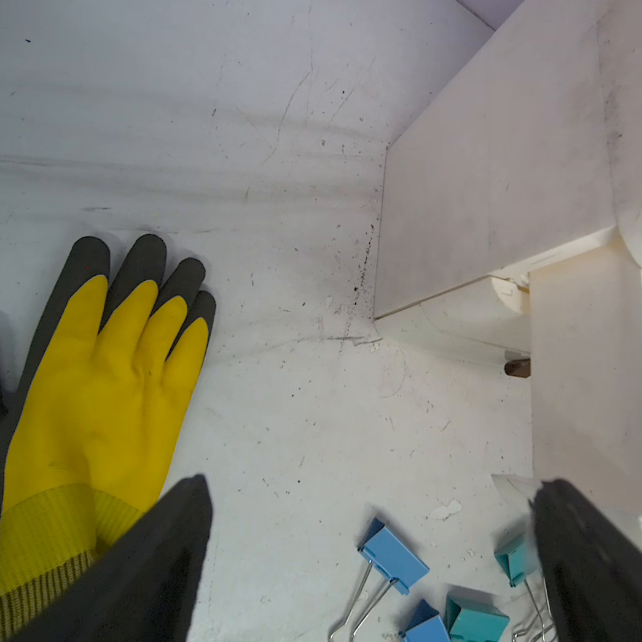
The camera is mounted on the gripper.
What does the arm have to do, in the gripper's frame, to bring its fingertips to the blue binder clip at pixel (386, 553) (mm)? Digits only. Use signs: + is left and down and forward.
-5, 233, 125
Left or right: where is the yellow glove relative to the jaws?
left
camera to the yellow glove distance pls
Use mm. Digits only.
244
